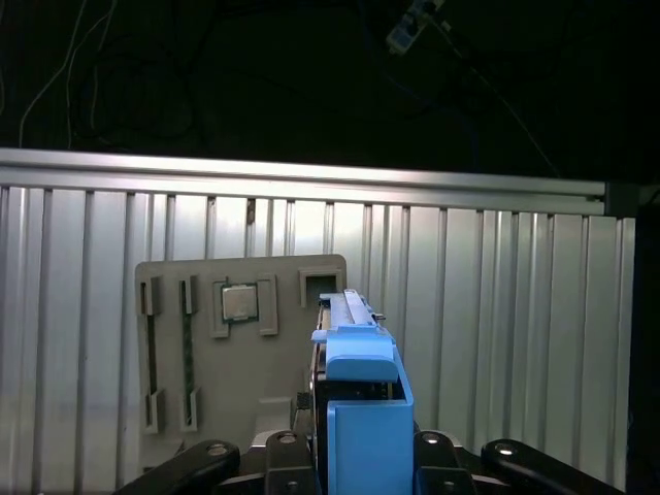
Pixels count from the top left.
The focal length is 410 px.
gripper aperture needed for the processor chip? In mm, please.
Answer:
33 mm
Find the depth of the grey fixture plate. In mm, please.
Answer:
402 mm
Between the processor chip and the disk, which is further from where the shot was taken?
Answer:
The processor chip
